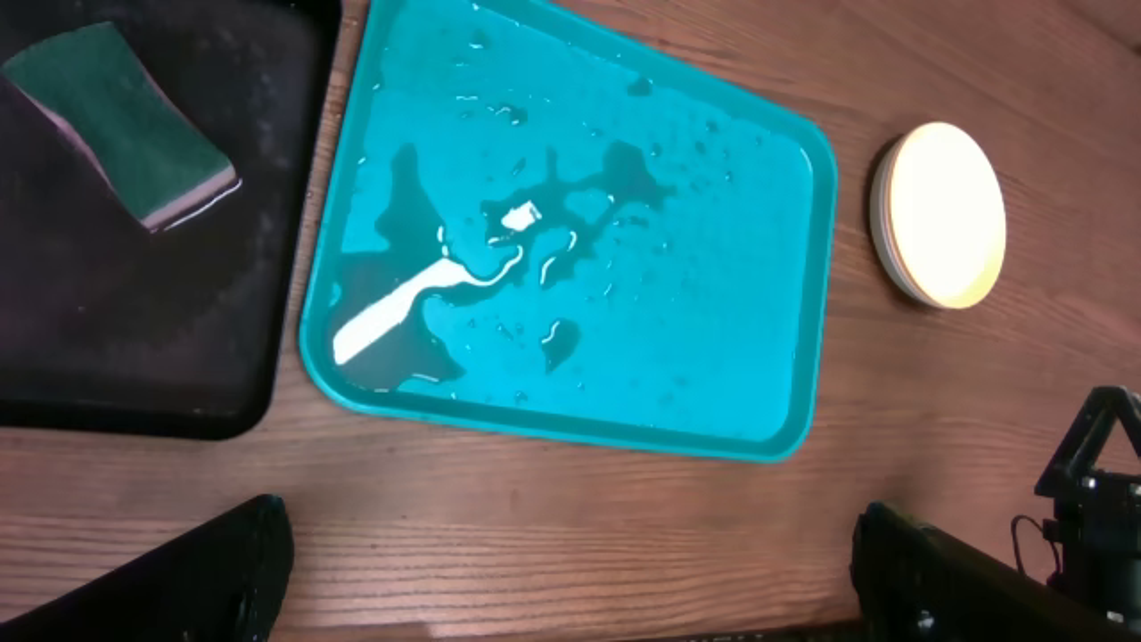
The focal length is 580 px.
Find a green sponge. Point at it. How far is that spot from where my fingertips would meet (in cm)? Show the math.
Where the fingertips would meet: at (566, 527), depth ≈ 9.5 cm
Green sponge: at (123, 122), depth ≈ 29.1 cm
Ahead = object depth − fingertip depth = 29.1 − 9.5 = 19.6 cm
Right of the fingertips ≈ -22.7 cm
Down from the fingertips ≈ -13.5 cm
Total distance = √(ahead² + right² + down²) = √(19.6² + (-22.7)² + (-13.5)²) = 32.9 cm
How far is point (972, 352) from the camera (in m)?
0.623
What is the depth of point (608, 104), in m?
0.443
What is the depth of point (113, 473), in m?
0.311
